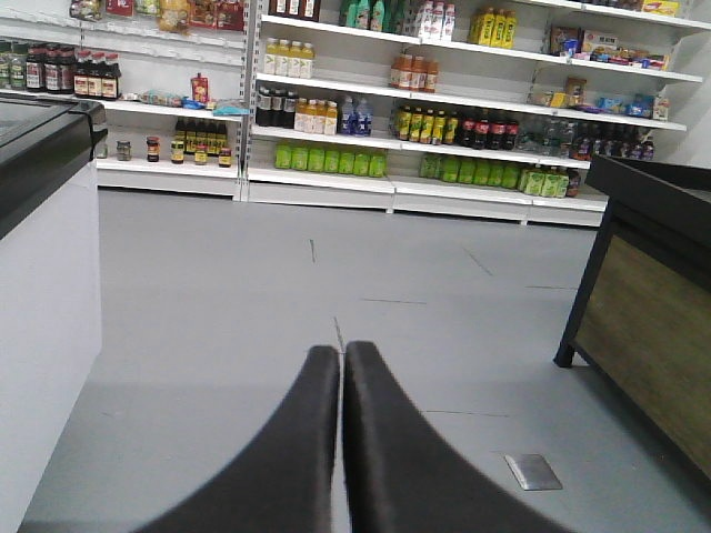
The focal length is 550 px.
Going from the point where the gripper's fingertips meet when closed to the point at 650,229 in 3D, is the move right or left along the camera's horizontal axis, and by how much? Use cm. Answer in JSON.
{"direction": "right", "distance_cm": 86.0}

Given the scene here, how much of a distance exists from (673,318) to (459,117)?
7.182 feet

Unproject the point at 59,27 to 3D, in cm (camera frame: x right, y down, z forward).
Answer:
(-154.5, -117.6, 301.8)

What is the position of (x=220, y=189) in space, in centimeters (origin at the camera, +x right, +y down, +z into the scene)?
(-69.5, -30.3, 311.3)

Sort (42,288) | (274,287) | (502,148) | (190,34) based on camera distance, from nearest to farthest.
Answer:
(42,288), (274,287), (190,34), (502,148)

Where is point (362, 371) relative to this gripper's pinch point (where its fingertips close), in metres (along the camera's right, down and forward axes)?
(0.003, -0.006, -0.019)

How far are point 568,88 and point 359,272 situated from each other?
80.94 inches

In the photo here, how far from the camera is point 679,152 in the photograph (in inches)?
142.60

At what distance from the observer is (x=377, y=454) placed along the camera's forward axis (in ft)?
0.250

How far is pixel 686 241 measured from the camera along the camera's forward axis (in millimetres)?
1417

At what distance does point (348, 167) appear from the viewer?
11.112ft

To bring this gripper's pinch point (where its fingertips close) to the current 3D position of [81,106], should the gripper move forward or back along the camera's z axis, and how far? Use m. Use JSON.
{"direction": "forward", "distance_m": 0.831}

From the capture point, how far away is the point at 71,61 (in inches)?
113.52

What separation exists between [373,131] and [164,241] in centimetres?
158.7

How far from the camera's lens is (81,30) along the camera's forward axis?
304.0 cm

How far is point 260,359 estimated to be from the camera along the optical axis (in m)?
1.730

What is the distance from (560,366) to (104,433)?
4.834 ft

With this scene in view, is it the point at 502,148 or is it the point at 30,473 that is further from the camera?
the point at 502,148

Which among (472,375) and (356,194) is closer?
(472,375)

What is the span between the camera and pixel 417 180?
3.537 meters

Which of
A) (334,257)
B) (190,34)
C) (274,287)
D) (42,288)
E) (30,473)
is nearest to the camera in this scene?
(42,288)

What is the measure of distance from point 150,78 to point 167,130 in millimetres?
305

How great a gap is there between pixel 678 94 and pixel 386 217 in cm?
215.8

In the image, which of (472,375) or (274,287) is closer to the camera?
(472,375)

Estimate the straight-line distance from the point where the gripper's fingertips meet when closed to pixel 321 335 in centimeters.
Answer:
181.9

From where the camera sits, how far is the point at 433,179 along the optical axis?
11.859 ft

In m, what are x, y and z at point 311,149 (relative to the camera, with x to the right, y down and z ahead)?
(-0.190, -0.561, 3.298)
